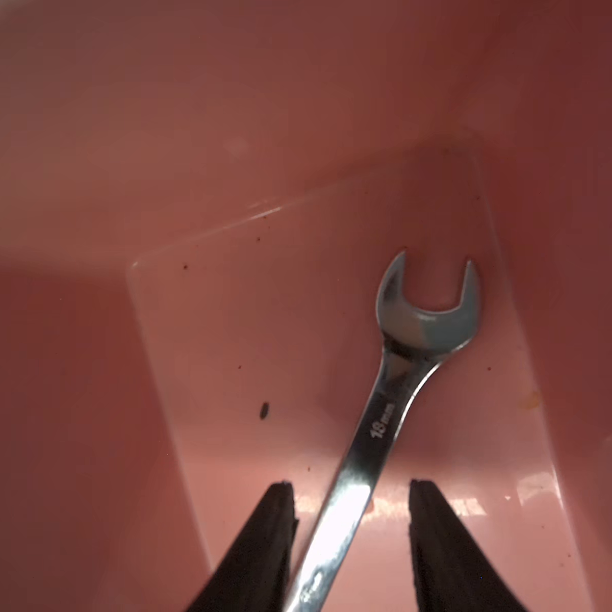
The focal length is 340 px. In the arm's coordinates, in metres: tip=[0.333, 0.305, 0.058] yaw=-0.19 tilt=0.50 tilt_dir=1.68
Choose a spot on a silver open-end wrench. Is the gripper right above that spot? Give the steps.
Silver open-end wrench: at (424, 336)
Where the gripper would land: (345, 450)
Gap right in the picture ≈ 0.029 m
Gap up in the picture ≈ 0.041 m
Picture right, in the arm's axes = (cos(yaw), sin(yaw)) = (cos(-0.19), sin(-0.19)) = (0.982, -0.189)
Picture up, in the arm's axes = (-sin(yaw), cos(yaw)) = (0.189, 0.982)
Move = gap right × picture right + gap up × picture up = 0.029 × (0.982, -0.189) + 0.041 × (0.189, 0.982) = (0.036, 0.035) m
Target = tip + move = (0.333, 0.305) + (0.036, 0.035) = (0.369, 0.340) m
Distance to move = √(0.036² + 0.035²) = 0.050 m
Lined up (within 0.02 m)? 0.050 ≥ 0.02, so no
